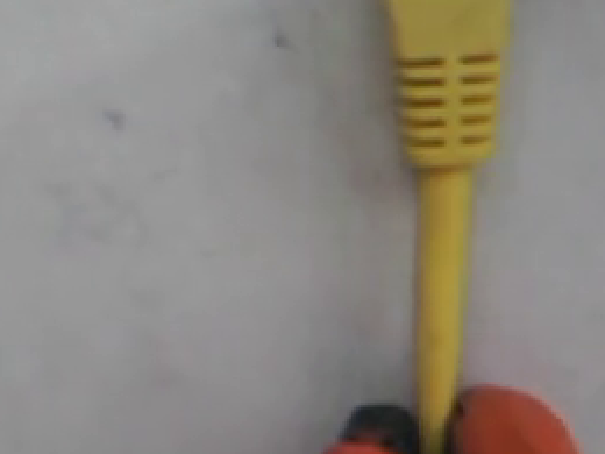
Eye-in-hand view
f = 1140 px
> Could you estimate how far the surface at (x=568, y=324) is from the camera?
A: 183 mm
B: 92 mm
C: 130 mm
C
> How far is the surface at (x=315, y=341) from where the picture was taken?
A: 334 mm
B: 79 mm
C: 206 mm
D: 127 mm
D
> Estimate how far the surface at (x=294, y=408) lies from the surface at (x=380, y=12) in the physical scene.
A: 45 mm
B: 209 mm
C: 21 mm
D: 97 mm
A
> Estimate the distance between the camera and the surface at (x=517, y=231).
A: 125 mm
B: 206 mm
A
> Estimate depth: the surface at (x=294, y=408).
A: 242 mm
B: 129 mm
B
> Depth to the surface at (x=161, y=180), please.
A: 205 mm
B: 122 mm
B
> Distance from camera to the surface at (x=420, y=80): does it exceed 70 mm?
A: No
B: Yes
B
